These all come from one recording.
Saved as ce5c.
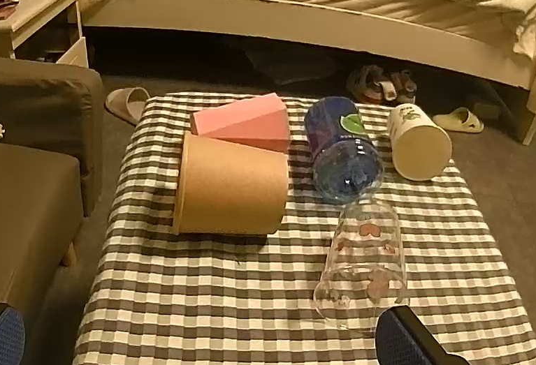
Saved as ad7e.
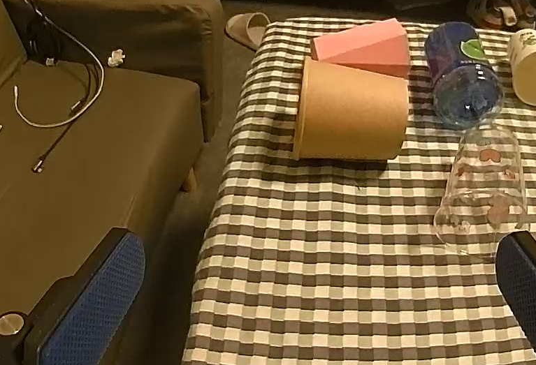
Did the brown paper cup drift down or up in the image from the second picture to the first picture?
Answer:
Down.
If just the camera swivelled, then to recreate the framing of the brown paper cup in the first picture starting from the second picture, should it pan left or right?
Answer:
Right.
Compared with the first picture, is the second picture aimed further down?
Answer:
Yes.
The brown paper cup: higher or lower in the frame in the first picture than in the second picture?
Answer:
Lower.
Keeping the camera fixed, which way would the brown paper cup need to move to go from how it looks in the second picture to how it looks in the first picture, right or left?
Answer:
Left.
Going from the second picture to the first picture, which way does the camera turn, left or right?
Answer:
Right.
